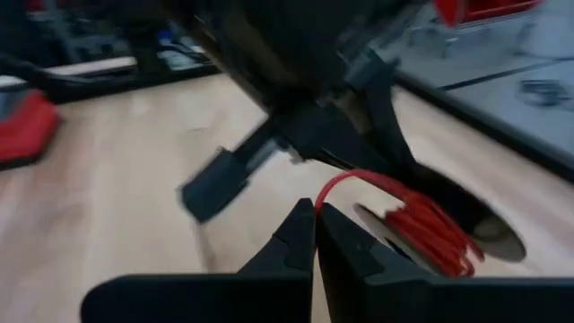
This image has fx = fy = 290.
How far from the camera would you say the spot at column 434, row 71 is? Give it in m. Looks like 2.374 metres.
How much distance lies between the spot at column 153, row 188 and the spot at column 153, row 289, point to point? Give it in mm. The distance is about 299 millimetres.
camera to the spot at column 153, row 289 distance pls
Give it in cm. It's about 3.4 centimetres away.
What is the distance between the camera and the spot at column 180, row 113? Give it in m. About 0.426 metres.
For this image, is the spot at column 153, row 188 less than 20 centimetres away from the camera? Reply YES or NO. NO
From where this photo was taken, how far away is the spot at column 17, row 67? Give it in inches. Approximately 16.3 inches.
